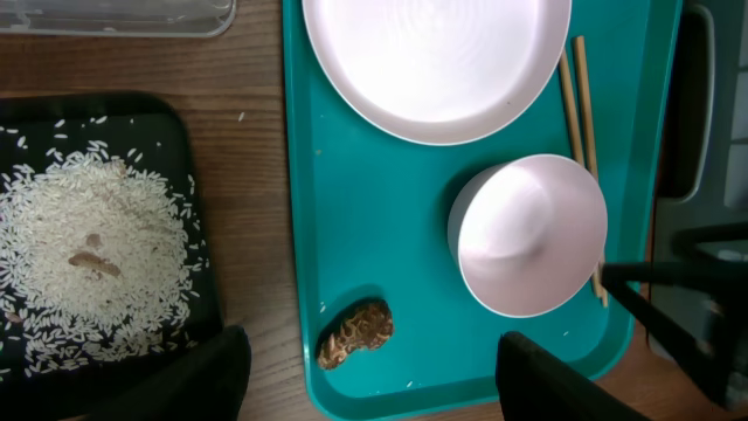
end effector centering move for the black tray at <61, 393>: left: 21.3 cm, down: 15.2 cm
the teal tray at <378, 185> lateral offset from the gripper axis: right: 0.3 cm
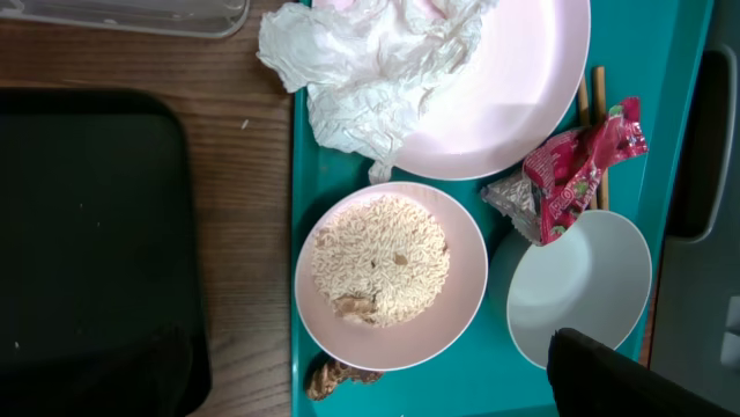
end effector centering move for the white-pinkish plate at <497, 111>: right: 9.0 cm, up: 1.8 cm
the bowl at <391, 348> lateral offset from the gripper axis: right: 1.4 cm
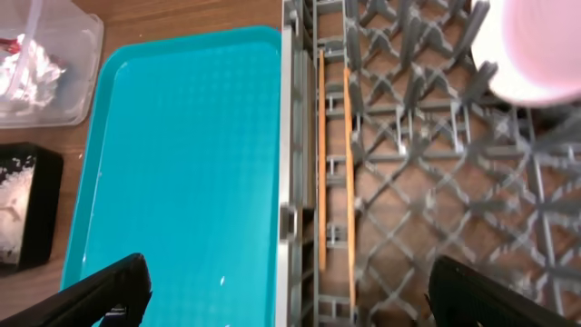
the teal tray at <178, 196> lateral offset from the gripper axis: left: 13.2 cm
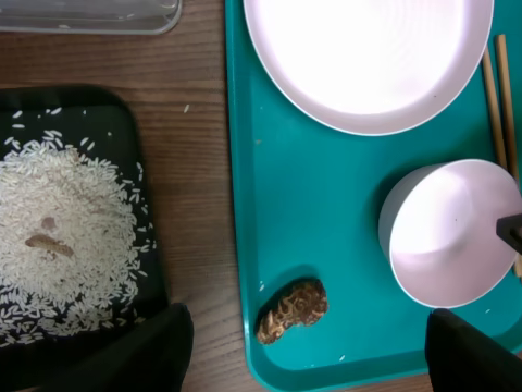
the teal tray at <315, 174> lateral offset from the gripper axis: right: 0.5 cm
